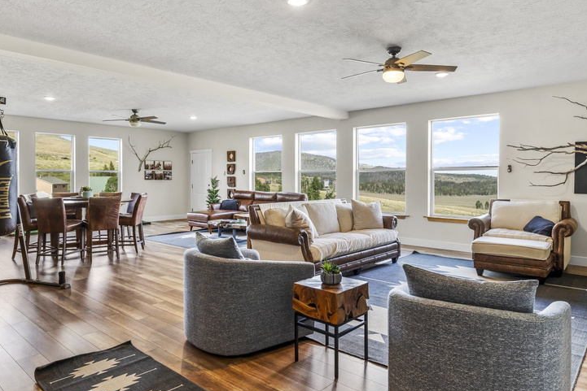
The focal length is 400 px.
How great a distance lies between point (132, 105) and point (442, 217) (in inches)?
236

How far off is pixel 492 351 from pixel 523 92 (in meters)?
5.72

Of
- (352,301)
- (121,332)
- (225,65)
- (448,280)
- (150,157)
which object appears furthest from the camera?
(150,157)

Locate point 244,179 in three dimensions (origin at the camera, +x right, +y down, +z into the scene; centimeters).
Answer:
(-127, -42, 1022)

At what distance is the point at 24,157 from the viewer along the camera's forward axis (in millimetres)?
8532

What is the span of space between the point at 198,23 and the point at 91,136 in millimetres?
7283

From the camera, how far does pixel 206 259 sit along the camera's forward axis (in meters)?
2.64

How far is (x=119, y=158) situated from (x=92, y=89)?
172 inches

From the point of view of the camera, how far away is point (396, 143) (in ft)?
24.8

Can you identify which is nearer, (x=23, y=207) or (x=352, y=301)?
(x=352, y=301)

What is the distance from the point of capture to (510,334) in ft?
4.91

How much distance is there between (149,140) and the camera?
35.2ft

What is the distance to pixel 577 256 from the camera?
5728 millimetres

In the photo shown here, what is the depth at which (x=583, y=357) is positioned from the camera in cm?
277

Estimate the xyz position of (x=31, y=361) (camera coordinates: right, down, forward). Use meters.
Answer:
(-1.73, 1.10, 2.58)

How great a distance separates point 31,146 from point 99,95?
340 cm

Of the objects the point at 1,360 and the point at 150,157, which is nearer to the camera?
the point at 1,360

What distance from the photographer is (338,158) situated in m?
8.28

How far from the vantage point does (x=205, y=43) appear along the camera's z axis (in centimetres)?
405

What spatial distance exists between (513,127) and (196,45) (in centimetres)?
488

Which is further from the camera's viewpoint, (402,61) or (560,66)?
(560,66)

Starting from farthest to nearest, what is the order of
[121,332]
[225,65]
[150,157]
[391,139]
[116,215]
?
[150,157] > [391,139] > [116,215] > [225,65] > [121,332]

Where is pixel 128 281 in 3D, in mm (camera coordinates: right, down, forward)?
(-1938, 1012, 4598)
